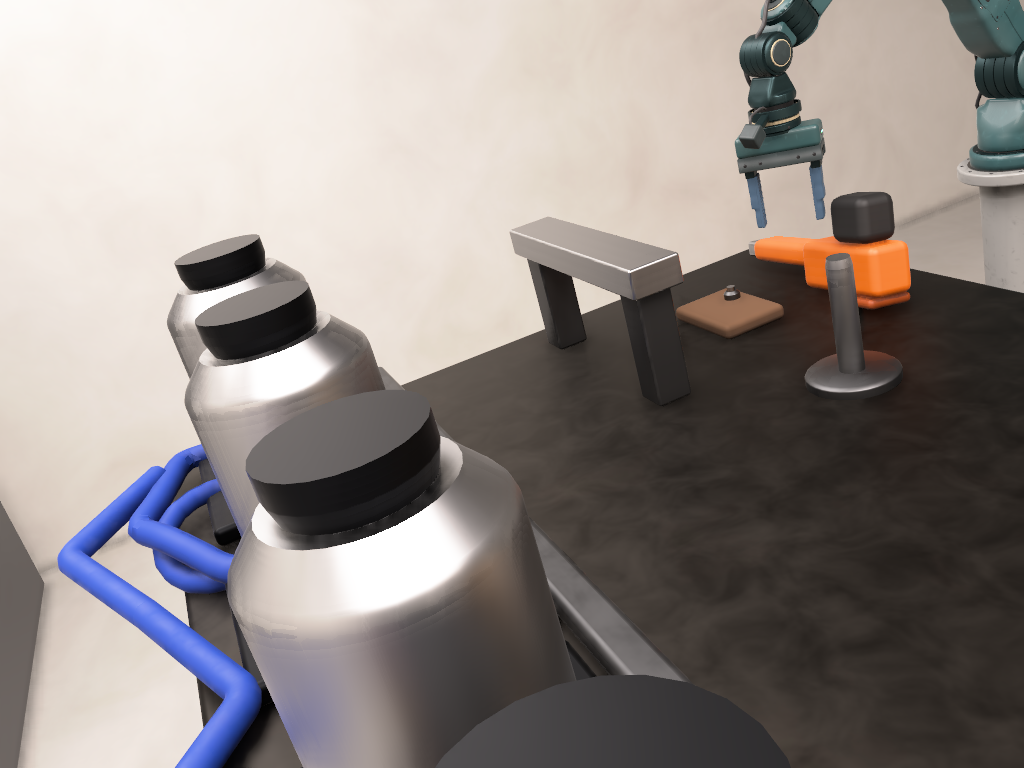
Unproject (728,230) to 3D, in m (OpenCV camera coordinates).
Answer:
(0.878, -0.622, 3.839)

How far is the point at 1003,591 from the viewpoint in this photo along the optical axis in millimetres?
742

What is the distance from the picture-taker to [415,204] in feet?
10.919

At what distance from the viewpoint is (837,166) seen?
3.953 metres

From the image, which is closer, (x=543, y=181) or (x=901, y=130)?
(x=543, y=181)

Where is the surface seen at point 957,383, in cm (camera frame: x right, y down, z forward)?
(49.6, -0.1, 105.5)

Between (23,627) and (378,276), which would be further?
(378,276)

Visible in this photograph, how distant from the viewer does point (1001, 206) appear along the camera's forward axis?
1522 millimetres

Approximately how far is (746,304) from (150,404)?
238.6 cm

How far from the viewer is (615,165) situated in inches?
140.71

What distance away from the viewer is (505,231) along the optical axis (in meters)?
3.481

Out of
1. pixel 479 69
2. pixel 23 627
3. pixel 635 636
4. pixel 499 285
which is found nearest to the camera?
pixel 635 636

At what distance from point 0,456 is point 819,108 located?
3.291 metres

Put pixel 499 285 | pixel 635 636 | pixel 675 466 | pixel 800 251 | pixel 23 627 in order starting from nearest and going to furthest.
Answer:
pixel 635 636 → pixel 675 466 → pixel 800 251 → pixel 23 627 → pixel 499 285

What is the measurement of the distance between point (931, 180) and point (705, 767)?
4410 millimetres

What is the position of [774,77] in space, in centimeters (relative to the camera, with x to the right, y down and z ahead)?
(34.3, -40.1, 123.9)

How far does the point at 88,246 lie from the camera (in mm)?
2974

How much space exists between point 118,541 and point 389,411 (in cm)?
305.1

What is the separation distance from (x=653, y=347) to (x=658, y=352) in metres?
0.010

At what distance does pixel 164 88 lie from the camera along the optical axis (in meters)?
2.933

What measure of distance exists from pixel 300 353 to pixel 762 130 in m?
0.703

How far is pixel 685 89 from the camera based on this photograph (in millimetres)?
3597

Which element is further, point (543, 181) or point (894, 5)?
point (894, 5)
